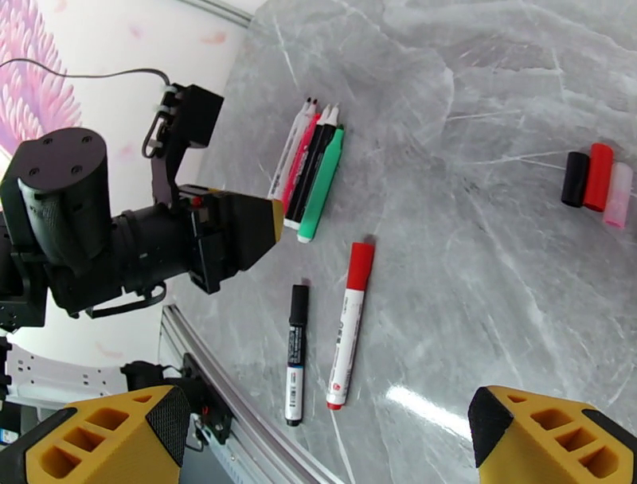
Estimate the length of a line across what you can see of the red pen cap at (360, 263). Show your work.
Physical span ≈ 3.8 cm
Edges: (357, 290), (364, 243)
Span in the image = √((364 - 357)² + (290 - 243)²) = 48 px
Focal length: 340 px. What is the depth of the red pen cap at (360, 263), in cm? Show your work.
Distance = focal length · physical span / span in the image = 340 · 3.8 / 48 = 26.9 cm
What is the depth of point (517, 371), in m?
0.172
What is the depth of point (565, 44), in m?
0.159
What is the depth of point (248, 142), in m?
0.498
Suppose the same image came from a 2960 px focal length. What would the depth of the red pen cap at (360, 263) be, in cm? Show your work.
Distance = focal length · physical span / span in the image = 2960 · 3.8 / 48 = 234.3 cm
